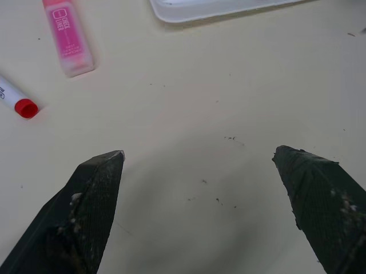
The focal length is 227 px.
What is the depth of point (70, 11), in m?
0.20
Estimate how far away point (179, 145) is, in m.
0.17
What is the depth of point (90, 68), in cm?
19.0
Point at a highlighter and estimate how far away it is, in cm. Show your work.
Pixel: (67, 37)
Opposite edges: (54, 39), (83, 30)
Apparent span = √((83 - 54)² + (39 - 30)²) = 30 px
Actual span ≈ 2.6 cm
Depth = focal length · actual span / apparent span = 227 · 2.6 / 30 = 19.7 cm
